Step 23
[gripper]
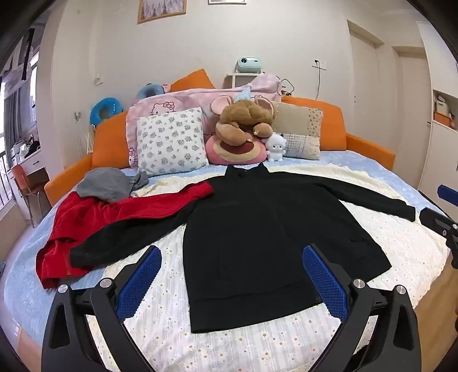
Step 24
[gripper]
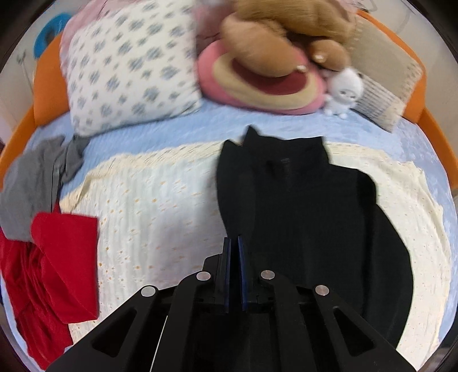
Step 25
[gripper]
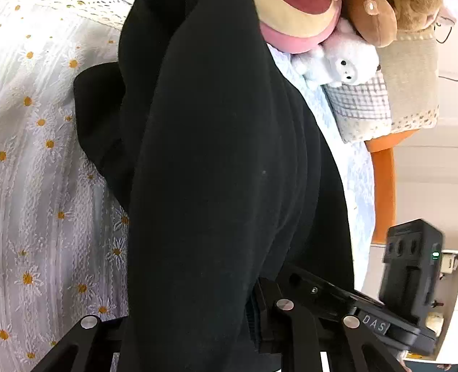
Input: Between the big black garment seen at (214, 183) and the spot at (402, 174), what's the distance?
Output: 258.1cm
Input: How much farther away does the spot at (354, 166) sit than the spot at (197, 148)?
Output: 62.9cm
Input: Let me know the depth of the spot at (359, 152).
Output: 78.7cm
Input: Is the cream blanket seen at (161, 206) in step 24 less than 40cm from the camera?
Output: yes
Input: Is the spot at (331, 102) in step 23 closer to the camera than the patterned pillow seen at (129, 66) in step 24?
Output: no
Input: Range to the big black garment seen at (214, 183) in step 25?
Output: 7.1cm
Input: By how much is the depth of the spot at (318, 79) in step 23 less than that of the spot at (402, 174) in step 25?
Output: 66.2cm
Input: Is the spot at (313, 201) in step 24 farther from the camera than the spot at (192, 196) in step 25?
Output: yes
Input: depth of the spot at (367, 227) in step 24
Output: 24.5cm
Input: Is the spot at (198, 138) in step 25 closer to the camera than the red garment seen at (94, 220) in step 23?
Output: yes
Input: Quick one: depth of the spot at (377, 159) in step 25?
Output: 93.0cm
